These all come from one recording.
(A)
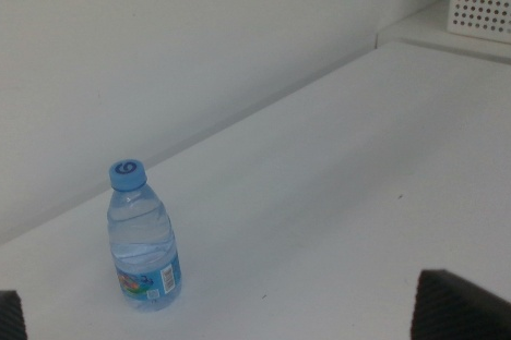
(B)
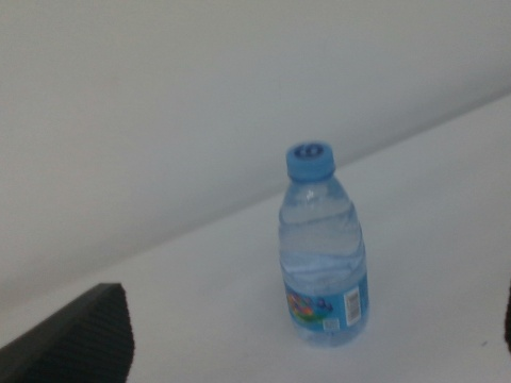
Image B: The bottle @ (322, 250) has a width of 6.0 cm.
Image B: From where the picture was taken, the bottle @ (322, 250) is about 33.2 cm away.
